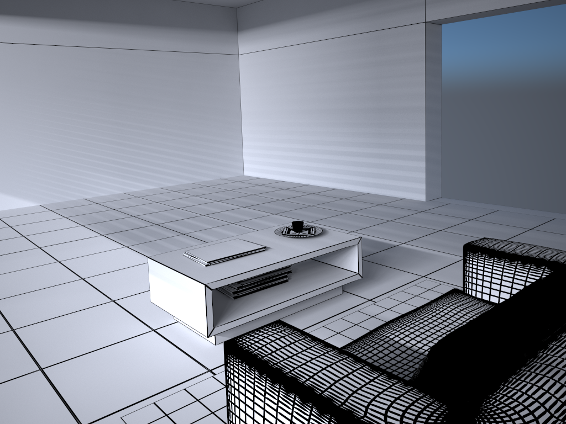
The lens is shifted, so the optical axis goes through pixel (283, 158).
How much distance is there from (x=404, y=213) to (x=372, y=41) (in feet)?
7.96

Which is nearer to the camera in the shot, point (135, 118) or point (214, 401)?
point (214, 401)

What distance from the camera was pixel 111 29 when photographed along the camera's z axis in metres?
7.35

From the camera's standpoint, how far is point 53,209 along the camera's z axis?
255 inches

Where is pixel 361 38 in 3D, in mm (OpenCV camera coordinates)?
(1077, -1640, 6707)

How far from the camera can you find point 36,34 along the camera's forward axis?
668 cm

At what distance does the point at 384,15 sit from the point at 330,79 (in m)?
1.27

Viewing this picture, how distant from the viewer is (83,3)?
7.06m

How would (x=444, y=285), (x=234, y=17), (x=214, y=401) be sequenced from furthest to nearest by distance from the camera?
(x=234, y=17)
(x=444, y=285)
(x=214, y=401)

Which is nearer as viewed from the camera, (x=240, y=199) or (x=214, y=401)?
(x=214, y=401)

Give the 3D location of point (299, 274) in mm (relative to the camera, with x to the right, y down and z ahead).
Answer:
(112, 774, 3239)

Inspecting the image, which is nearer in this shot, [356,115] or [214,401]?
[214,401]

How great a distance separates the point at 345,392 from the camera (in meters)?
1.21

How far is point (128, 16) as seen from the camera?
296 inches

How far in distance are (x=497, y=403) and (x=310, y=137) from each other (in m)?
6.56

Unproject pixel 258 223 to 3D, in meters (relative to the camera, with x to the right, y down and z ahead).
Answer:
(-0.27, 0.72, 5.29)

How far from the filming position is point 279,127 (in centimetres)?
820

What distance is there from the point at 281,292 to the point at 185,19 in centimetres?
631

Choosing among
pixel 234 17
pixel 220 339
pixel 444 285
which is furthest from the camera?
pixel 234 17

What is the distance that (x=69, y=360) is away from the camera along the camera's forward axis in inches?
98.4

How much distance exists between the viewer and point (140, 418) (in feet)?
6.59

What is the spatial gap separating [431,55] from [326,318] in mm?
4193

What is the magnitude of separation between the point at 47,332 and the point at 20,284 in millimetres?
1008
